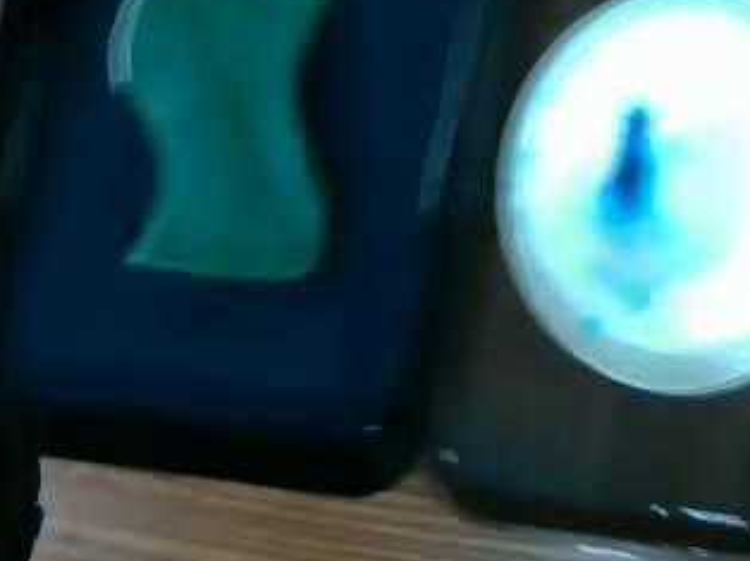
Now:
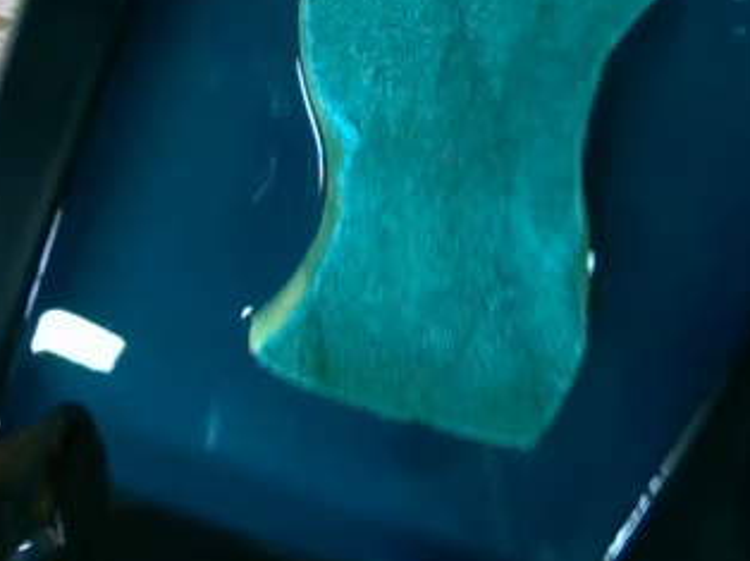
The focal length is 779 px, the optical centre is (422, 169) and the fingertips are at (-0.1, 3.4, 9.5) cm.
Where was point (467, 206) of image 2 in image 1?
[235, 149]
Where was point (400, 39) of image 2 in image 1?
[181, 68]
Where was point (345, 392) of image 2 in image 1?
[191, 271]
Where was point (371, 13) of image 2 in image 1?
[163, 57]
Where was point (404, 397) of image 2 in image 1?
[226, 266]
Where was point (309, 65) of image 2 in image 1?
[135, 90]
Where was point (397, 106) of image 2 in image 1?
[186, 103]
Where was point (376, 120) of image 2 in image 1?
[177, 112]
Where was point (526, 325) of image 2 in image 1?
[283, 209]
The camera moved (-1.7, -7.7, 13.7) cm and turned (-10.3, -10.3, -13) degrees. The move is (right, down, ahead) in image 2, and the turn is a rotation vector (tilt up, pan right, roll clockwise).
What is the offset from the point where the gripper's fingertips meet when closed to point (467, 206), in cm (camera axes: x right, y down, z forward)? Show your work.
Same point in image 1: (235, 149)
Lens distortion: small
Corrected for the turn = (235, 149) rotated by (10.3, 10.3, 13) degrees = (400, -16)
Shift in y = -16 − 206 = -222 px
Pixels from centre = -16 − 169 = -185 px
Depth = (focal length × move down − pixels from centre × move ahead) ÷ shift = (779 × (-7.7) − (-185) × 13.7) ÷ (-222) = (-5998.3 − (-2534.5)) ÷ (-222) = -3463.8 ÷ (-222) = 15.6 cm
Right of the camera = (x − centre x) × depth ÷ focal length = (467 − 422) × 15.6 ÷ 779 = 0.9 cm
Down from the camera = (y − centre y) × depth ÷ focal length = (206 − 169) × 15.6 ÷ 779 = 0.7 cm
Offset = (right, down, depth) − fingertips = (0.9, 0.7, 15.6) − (-0.1, 3.4, 9.5) = (1.0, -2.7, 6.1) cm
Would the fingertips close on that exact spot? no
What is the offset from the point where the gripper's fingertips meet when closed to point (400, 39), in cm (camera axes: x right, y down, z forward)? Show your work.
Same point in image 1: (181, 68)
Lens distortion: small
Corrected for the turn = (181, 68) rotated by (10.3, 10.3, 13) degrees = (364, -109)
Shift in y = -109 − 39 = -148 px
Pixels from centre = -109 − 169 = -278 px
Depth = (focal length × move down − pixels from centre × move ahead) ÷ shift = (779 × (-7.7) − (-278) × 13.7) ÷ (-148) = (-5998.3 − (-3808.6)) ÷ (-148) = -2189.7 ÷ (-148) = 14.8 cm
Right of the camera = (x − centre x) × depth ÷ focal length = (400 − 422) × 14.8 ÷ 779 = -0.4 cm
Down from the camera = (y − centre y) × depth ÷ focal length = (39 − 169) × 14.8 ÷ 779 = -2.5 cm
Offset = (right, down, depth) − fingertips = (-0.4, -2.5, 14.8) − (-0.1, 3.4, 9.5) = (-0.3, -5.9, 5.3) cm
Would the fingertips close on that exact spot? no
